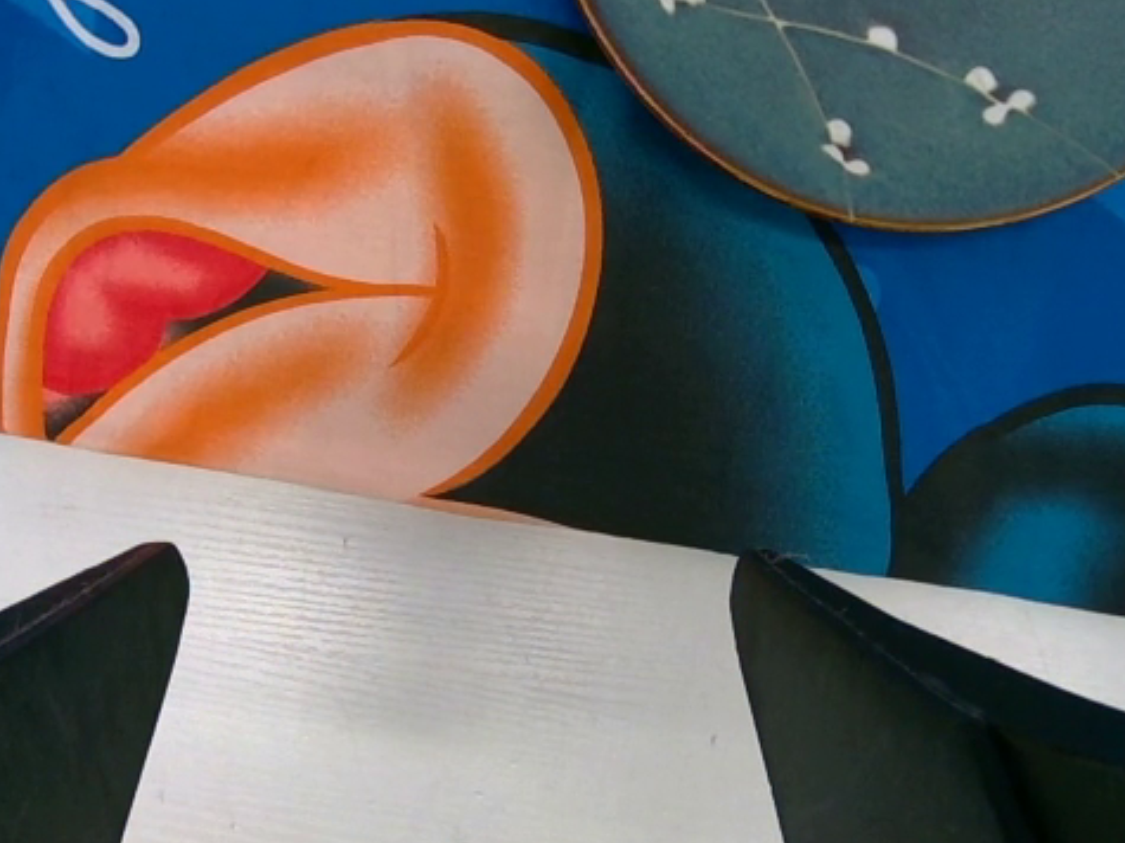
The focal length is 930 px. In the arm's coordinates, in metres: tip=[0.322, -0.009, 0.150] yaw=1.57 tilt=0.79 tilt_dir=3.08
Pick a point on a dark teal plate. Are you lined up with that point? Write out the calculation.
Dark teal plate: at (905, 43)
Where the gripper would land, going straight down: (447, 474)
Gap right in the image ≈ 0.130 m
Gap up in the image ≈ 0.124 m
Image right, in the arm's axes = (cos(yaw), sin(yaw)) = (cos(1.57), sin(1.57)) = (0.001, 1.000)
Image up, in the arm's axes = (-sin(yaw), cos(yaw)) = (-1.000, 0.001)
Move = gap right · image right + gap up · image up = 0.130 · (0.001, 1.000) + 0.124 · (-1.000, 0.001) = (-0.124, 0.130) m
Goal = tip + move = (0.322, -0.009) + (-0.124, 0.130) = (0.198, 0.121) m
Length of the move = √((-0.124)² + 0.130²) = 0.180 m
Lined up (within 0.02 m)? 0.180 ≥ 0.02, so no
